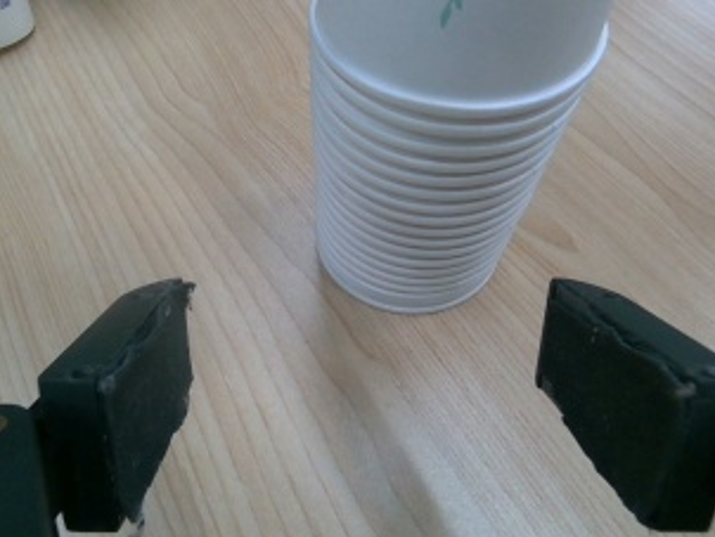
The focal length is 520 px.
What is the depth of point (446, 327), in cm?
18.8
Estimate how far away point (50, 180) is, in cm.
22.6
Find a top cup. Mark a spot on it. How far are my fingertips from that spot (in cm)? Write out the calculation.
Where the fingertips would meet: at (363, 322), depth ≈ 11.2 cm
Top cup: at (472, 55), depth ≈ 10.1 cm
Ahead = object depth − fingertip depth = 10.1 − 11.2 = -1.1 cm
Right of the fingertips ≈ 2.1 cm
Down from the fingertips ≈ -5.3 cm
Distance = √(ahead² + right² + down²) = √((-1.1)² + 2.1² + (-5.3)²) = 5.8 cm
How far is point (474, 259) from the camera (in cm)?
16.4
